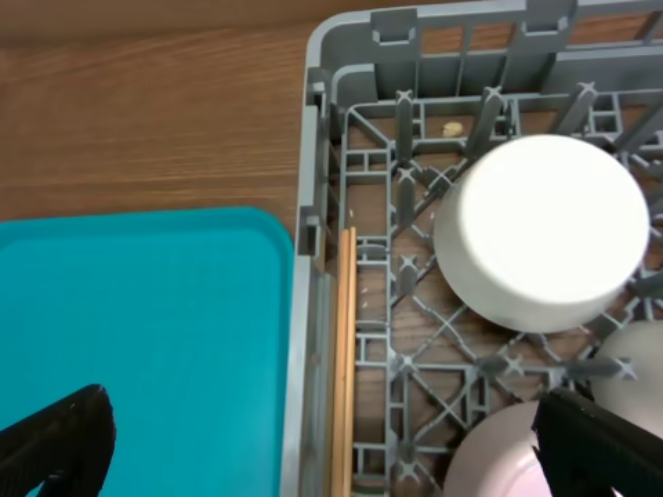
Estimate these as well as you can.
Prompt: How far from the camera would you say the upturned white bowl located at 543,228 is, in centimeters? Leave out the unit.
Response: 23.5

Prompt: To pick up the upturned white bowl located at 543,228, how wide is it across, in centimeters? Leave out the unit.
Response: 10.0

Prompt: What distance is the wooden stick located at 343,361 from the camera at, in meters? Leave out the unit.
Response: 0.292

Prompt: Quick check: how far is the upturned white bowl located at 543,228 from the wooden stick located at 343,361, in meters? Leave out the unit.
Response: 0.145

